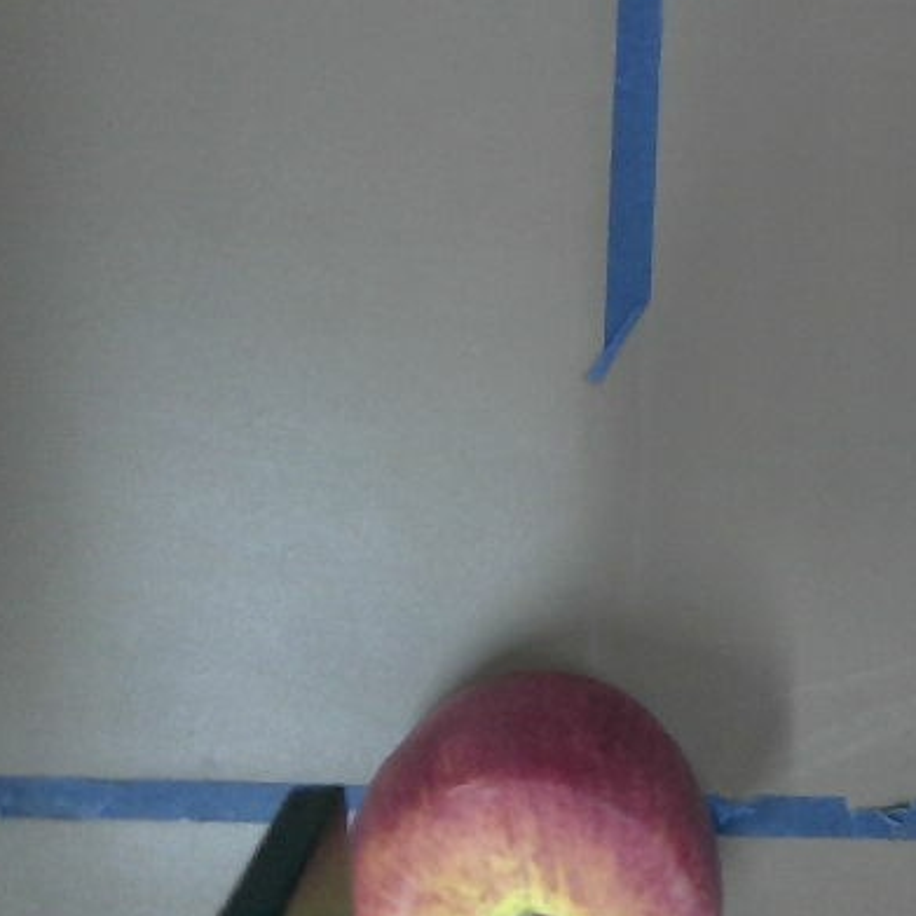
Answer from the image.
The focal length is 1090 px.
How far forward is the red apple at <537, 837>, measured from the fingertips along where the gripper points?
Looks like 0.032 meters.
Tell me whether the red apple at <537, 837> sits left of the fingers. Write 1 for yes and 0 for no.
1
